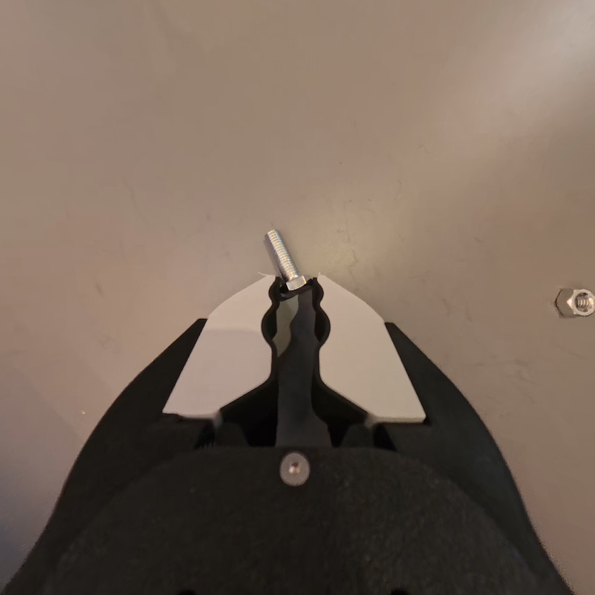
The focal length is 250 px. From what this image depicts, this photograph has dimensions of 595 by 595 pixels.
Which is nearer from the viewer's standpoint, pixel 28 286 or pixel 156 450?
pixel 156 450

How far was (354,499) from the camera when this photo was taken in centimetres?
4.6

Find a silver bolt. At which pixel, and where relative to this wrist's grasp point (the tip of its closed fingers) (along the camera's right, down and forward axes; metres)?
[281,257], offset (-0.008, -0.012, -0.005)

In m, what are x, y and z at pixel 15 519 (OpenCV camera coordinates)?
(-0.151, 0.119, 0.133)

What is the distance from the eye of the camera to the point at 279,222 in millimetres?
149

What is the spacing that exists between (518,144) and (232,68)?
18.4 centimetres

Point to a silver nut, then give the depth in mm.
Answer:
[576, 302], 154 mm

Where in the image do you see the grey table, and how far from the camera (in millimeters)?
[161, 161], 146 millimeters

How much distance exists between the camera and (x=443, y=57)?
15.8cm

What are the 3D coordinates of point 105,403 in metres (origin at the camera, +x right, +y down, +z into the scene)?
(-0.107, 0.059, 0.139)

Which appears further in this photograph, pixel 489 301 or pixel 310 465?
pixel 489 301

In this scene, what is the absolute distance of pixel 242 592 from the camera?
0.118 feet

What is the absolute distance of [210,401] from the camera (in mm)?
65

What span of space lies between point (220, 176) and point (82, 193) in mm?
78

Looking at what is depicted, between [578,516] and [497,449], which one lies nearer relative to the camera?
[497,449]

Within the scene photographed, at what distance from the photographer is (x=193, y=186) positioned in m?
0.147

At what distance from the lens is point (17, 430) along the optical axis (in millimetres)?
136

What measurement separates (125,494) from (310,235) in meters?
0.133

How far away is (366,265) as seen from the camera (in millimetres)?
150

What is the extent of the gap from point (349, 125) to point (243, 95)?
0.066 metres
